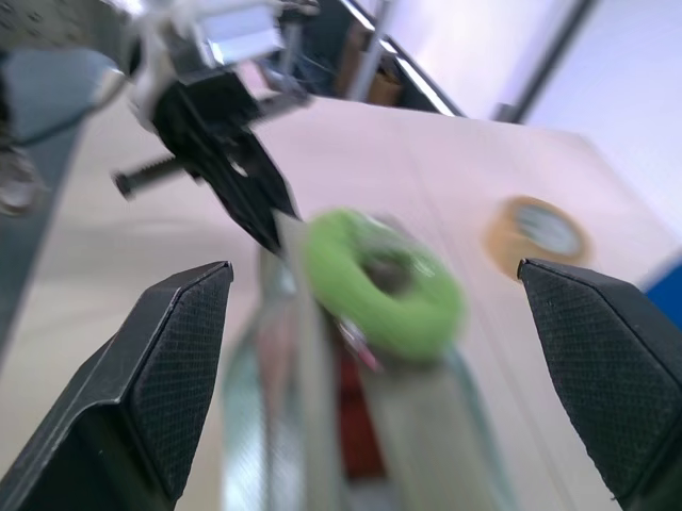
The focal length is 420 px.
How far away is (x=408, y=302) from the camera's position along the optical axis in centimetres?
16.8

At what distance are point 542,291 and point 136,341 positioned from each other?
82 millimetres

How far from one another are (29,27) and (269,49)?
156 mm

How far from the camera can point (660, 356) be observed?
0.200ft

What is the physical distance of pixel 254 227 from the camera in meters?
0.212

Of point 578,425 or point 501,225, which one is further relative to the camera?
point 501,225

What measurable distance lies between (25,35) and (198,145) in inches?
5.73

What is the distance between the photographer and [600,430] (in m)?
0.072

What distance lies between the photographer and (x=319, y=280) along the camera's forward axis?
16.9 centimetres

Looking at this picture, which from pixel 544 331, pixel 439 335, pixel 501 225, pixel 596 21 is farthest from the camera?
pixel 596 21

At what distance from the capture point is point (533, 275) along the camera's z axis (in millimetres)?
98

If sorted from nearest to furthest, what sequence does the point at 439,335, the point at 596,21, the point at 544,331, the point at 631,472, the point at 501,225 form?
1. the point at 631,472
2. the point at 544,331
3. the point at 439,335
4. the point at 501,225
5. the point at 596,21

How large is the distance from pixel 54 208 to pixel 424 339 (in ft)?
1.169

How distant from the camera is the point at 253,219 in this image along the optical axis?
0.691 feet

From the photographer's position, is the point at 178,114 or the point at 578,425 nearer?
the point at 578,425

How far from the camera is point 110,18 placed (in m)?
0.218

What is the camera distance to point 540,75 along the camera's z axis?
39.81 inches

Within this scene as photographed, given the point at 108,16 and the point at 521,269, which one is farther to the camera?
the point at 108,16

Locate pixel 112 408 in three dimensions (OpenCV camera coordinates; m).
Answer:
(-0.030, 0.021, 0.056)

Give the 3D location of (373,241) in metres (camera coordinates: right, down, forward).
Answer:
(0.016, -0.006, 0.184)

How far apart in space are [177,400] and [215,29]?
17.4 centimetres

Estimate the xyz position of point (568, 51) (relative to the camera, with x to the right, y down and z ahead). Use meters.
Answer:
(0.522, -0.456, 0.933)
